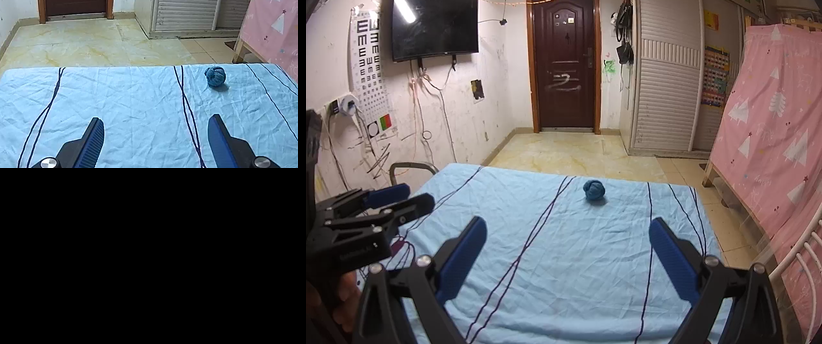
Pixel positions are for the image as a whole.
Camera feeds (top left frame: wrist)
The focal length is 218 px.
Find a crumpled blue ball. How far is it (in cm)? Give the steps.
Location: (214, 76)
Edge pixels: (212, 66), (219, 87)
Apparent size = √((219 − 212)² + (87 − 66)²) = 22 px
Real size ≈ 3.7 cm
Depth = focal length × real size ÷ apparent size = 218 × 3.7 ÷ 22 = 36.7 cm
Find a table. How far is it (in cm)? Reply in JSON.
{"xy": [132, 102], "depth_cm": 31.1}
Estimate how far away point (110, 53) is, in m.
1.889
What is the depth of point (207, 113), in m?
0.308
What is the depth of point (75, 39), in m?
2.018
